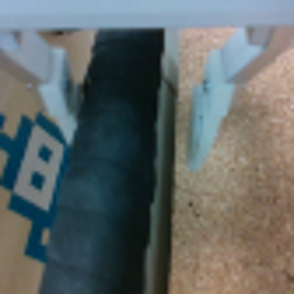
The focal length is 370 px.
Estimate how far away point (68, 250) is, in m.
0.114
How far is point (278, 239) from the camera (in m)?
0.229
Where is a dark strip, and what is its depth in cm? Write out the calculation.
Location: (110, 176)
Opposite edges: (71, 157), (151, 166)
Size in the image = sqrt((151 - 71)^2 + (166 - 157)^2) = 81 px
Real size ≈ 2.8 cm
Depth = focal length * real size / size in the image = 370 * 2.8 / 81 = 12.8 cm
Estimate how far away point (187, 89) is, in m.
0.328
